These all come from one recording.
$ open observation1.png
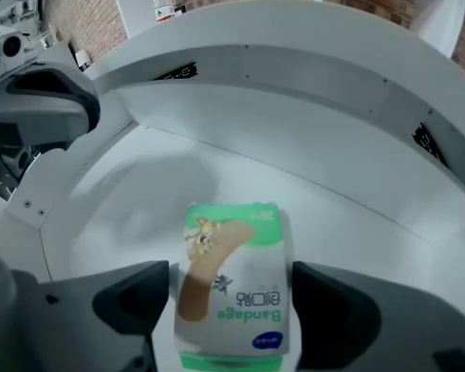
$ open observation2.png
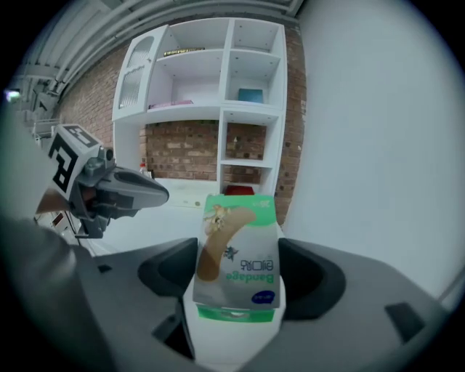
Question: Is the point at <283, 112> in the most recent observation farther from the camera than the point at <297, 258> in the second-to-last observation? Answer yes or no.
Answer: yes

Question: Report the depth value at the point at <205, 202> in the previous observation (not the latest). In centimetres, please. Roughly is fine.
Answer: ~13 cm

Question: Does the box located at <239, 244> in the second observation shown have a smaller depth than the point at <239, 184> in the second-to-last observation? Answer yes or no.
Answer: yes

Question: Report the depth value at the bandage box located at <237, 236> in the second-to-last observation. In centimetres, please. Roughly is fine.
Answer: ~10 cm

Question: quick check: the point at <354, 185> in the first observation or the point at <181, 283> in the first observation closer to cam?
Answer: the point at <181, 283> in the first observation

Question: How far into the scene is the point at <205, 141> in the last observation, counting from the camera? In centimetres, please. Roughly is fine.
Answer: ~76 cm

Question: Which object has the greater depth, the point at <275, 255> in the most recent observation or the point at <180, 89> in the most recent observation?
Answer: the point at <180, 89> in the most recent observation

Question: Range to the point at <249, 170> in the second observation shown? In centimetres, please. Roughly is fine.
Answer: ~83 cm

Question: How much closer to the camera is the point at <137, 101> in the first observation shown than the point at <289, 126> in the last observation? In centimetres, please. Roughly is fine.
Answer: 55 cm

